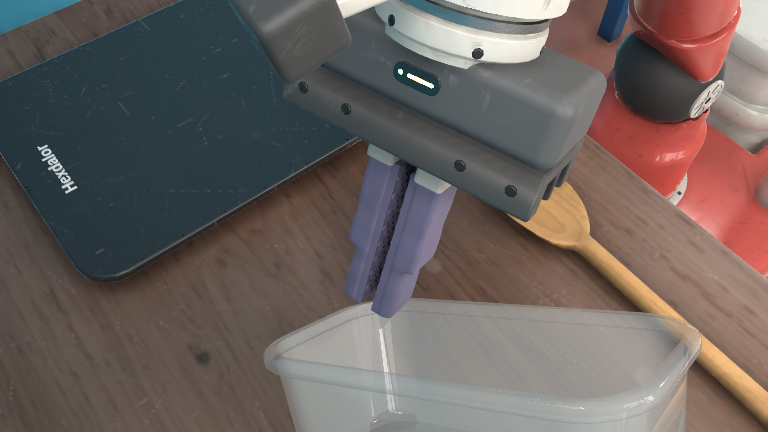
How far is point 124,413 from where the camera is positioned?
1.151 feet

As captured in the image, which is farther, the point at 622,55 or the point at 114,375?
the point at 622,55

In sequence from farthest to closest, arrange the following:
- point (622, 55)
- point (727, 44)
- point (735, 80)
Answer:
point (735, 80) > point (622, 55) > point (727, 44)

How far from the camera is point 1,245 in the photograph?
1.321 ft

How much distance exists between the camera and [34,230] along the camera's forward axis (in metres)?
0.409

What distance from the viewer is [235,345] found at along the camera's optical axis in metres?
0.372

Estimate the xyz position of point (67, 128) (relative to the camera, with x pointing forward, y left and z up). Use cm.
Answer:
(42.8, 18.5, 5.1)

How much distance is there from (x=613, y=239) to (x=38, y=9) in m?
1.163

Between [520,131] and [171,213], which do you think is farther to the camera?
[171,213]

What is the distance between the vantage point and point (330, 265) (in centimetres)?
40.1

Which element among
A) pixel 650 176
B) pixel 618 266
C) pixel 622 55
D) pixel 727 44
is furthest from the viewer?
pixel 650 176

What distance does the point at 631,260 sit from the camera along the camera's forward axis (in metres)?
0.408

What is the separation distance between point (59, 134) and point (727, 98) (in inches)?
34.04

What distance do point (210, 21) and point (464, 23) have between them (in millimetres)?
291

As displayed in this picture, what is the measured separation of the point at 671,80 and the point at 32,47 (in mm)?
607

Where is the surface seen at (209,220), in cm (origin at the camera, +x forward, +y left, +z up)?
(39.4, 9.4, -0.2)

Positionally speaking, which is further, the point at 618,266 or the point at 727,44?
the point at 727,44

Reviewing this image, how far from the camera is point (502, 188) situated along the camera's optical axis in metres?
0.259

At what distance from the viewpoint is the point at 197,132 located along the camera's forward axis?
42.9 centimetres

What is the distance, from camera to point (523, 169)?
0.828ft

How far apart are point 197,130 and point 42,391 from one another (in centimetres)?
16.4

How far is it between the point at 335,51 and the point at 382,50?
55mm

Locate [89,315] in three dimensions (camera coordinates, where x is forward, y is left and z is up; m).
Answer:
(0.380, 0.153, -0.052)
